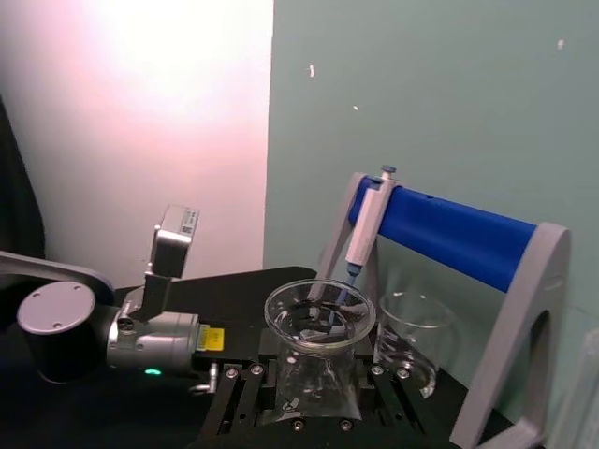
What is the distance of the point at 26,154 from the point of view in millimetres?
828

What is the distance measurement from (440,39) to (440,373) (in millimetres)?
482

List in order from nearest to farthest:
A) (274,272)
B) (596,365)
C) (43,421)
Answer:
(596,365)
(43,421)
(274,272)

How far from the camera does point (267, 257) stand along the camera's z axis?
43.93 inches

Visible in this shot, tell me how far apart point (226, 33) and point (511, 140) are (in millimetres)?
739

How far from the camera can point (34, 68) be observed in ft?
2.58

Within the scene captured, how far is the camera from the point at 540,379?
39.4 cm

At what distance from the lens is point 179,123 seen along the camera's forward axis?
92.9 centimetres

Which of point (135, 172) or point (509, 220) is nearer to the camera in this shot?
point (509, 220)

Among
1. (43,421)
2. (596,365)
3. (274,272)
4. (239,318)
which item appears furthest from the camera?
(274,272)

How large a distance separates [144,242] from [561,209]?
917mm

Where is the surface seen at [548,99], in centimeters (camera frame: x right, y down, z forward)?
(27.4, -13.6, 39.7)

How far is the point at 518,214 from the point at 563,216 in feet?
0.16

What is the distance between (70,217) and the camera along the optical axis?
90.0cm

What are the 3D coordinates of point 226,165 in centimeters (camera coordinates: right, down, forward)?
(-19.2, -16.3, 100.9)

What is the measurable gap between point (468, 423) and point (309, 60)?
2.428 ft

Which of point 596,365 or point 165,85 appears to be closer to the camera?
point 596,365

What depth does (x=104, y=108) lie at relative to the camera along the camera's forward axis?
856mm

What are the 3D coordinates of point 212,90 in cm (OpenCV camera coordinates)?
(-21.4, -34.2, 93.5)

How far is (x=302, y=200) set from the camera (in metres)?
0.89

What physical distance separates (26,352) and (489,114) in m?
0.70

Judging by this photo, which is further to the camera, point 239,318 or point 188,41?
point 188,41

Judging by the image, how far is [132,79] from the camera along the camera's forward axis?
86.0 centimetres
